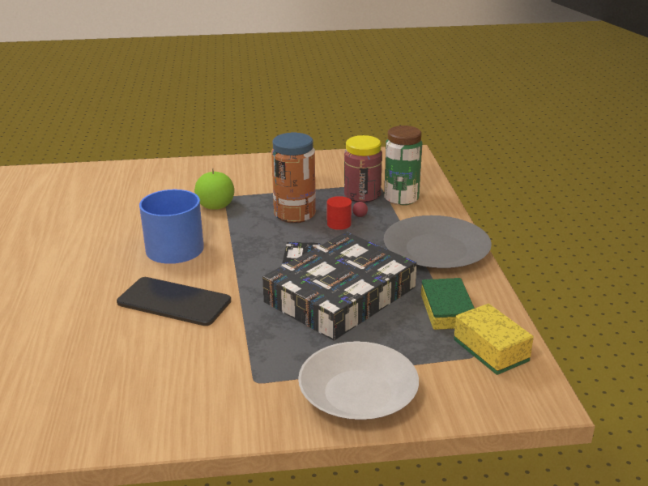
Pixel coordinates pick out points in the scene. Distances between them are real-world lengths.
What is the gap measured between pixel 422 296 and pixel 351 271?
10.8 cm

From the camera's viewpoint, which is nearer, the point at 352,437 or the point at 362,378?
the point at 352,437

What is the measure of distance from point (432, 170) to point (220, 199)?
421 mm

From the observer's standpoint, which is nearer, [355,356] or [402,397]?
[402,397]

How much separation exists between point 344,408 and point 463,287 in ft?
0.917

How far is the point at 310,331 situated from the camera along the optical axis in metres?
1.040

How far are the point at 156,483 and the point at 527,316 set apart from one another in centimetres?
115.6

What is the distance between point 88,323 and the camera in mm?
1060

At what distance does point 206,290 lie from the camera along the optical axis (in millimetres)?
1115

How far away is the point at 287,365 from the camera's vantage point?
978mm

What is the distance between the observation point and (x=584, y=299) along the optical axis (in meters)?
2.552

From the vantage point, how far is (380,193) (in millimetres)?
1380

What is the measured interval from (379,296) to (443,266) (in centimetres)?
13.2

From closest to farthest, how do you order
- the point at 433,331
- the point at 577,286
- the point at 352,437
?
the point at 352,437 < the point at 433,331 < the point at 577,286

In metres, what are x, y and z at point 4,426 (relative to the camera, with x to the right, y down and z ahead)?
(-0.362, 0.208, 0.887)

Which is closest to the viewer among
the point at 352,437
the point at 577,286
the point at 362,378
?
the point at 352,437

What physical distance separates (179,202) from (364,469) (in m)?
0.969

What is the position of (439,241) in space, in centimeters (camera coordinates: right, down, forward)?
(18.3, -0.2, 124.1)

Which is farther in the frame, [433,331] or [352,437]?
[433,331]

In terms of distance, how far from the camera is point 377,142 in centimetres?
133.7

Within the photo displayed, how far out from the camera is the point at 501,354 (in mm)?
944

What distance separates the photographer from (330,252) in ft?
3.722

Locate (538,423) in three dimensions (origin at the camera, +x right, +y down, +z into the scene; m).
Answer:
(0.243, 0.204, 0.886)
